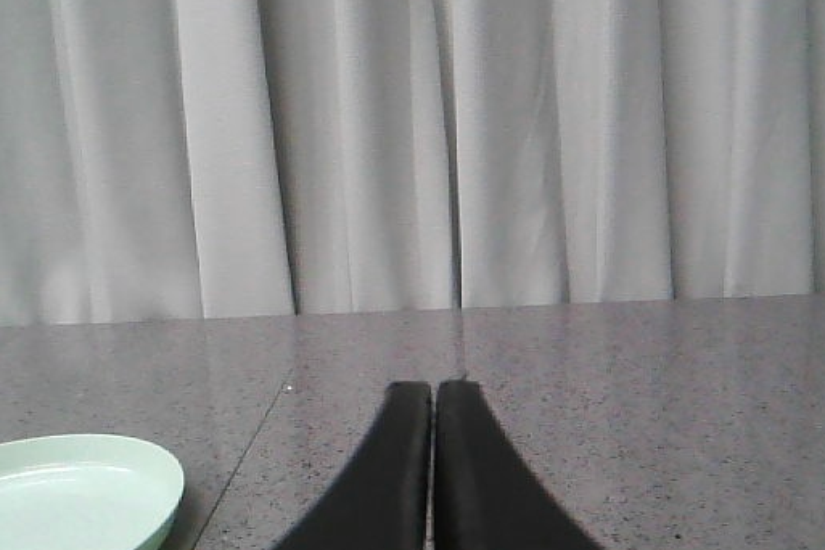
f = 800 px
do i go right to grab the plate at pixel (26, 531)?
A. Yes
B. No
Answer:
B
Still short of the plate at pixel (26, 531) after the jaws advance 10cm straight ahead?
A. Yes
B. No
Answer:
A
